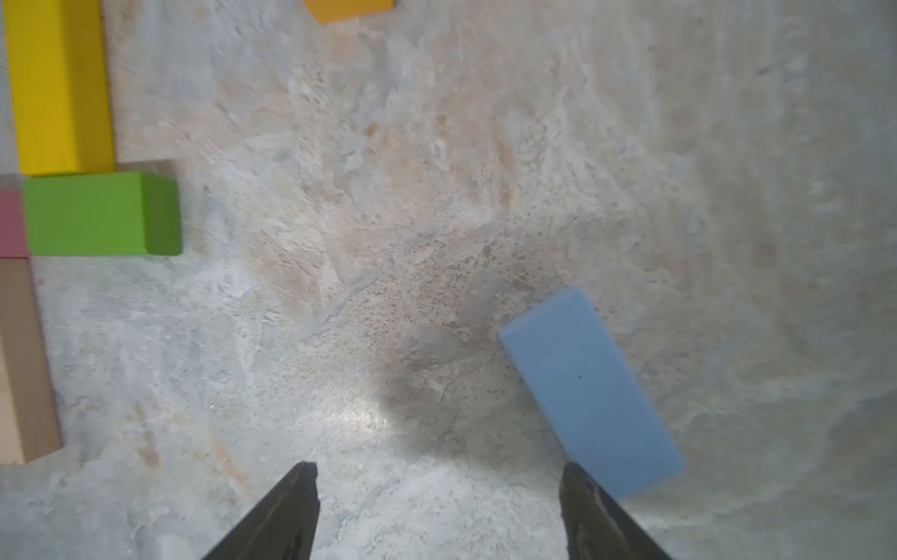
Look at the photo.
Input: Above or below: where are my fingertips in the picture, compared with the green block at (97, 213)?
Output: Below.
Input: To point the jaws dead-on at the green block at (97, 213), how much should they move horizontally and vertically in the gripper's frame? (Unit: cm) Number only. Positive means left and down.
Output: [13.5, -6.0]
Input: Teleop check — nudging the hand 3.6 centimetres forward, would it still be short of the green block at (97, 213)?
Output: Yep.
